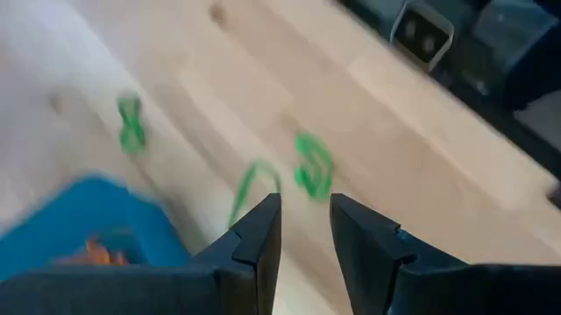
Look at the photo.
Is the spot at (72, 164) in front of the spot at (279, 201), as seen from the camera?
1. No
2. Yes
1
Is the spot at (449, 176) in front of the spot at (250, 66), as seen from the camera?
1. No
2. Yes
2
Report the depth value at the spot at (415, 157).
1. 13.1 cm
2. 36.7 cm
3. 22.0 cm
3
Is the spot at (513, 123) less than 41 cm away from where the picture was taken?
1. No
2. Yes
2
